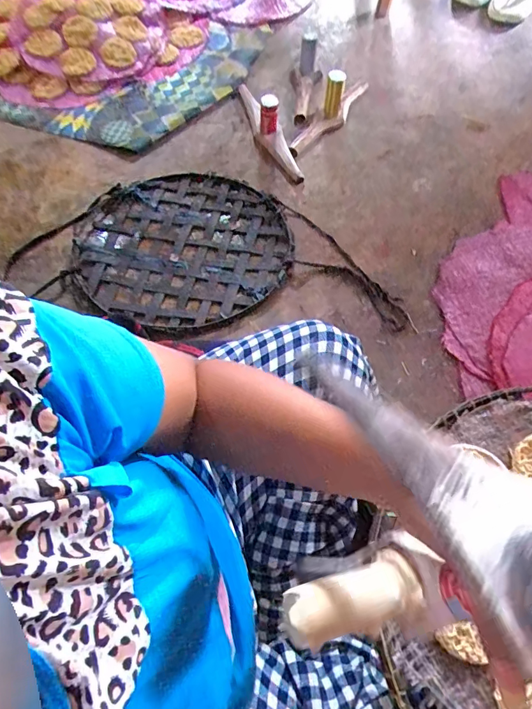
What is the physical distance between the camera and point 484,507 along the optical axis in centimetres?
18.0

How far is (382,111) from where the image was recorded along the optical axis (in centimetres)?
102.0

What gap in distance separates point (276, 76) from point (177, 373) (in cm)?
99.7

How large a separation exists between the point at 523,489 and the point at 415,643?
0.276m

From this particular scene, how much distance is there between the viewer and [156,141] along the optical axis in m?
0.923

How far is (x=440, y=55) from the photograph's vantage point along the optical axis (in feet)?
3.665

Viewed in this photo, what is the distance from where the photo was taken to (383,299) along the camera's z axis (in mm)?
809

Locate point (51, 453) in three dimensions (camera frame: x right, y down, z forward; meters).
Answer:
(-0.101, 0.046, 0.213)

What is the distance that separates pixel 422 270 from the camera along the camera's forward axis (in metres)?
0.831

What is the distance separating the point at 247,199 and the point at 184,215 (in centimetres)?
12.8

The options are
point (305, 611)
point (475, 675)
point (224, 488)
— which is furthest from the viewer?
point (224, 488)

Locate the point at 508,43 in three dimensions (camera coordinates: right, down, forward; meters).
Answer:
(0.606, -0.778, 1.128)

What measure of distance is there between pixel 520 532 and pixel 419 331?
62.6cm

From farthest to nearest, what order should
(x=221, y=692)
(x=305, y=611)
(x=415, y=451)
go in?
(x=221, y=692)
(x=305, y=611)
(x=415, y=451)

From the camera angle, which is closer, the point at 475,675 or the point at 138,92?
the point at 475,675

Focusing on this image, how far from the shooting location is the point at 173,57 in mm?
1042

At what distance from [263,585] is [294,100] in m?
1.019

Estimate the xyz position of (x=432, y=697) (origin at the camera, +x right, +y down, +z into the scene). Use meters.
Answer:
(0.136, 0.279, 0.367)

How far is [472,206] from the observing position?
884 millimetres

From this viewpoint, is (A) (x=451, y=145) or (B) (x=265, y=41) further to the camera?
(B) (x=265, y=41)

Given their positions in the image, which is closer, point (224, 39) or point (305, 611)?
point (305, 611)

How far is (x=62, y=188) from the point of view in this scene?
0.936m

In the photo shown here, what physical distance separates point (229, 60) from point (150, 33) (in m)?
0.194
